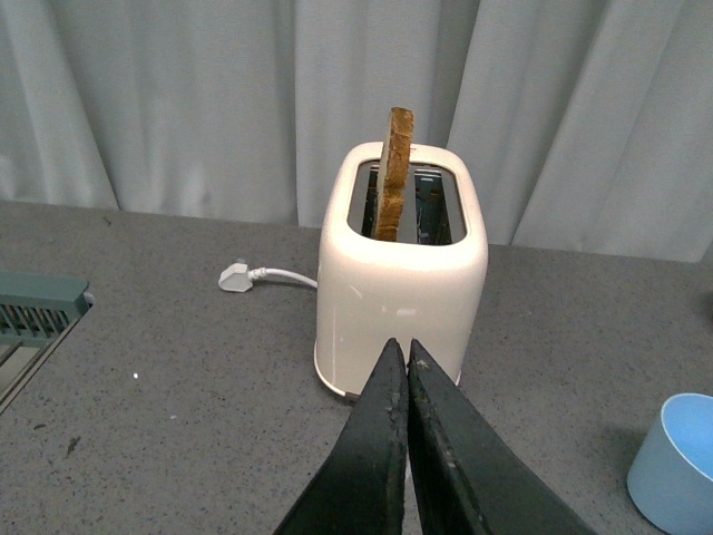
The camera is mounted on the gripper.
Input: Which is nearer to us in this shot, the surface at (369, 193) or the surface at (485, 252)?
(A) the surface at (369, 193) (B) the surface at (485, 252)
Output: B
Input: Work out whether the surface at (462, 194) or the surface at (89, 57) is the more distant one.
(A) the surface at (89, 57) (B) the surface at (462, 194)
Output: A
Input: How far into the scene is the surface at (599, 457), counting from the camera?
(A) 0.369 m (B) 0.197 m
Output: A
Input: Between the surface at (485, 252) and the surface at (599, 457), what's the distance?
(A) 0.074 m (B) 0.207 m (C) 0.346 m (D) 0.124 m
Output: B
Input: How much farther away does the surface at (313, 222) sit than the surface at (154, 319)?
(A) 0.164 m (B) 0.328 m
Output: A
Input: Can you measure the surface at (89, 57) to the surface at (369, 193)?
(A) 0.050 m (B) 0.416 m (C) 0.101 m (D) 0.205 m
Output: B
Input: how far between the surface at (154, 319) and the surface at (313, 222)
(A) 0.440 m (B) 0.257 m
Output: B
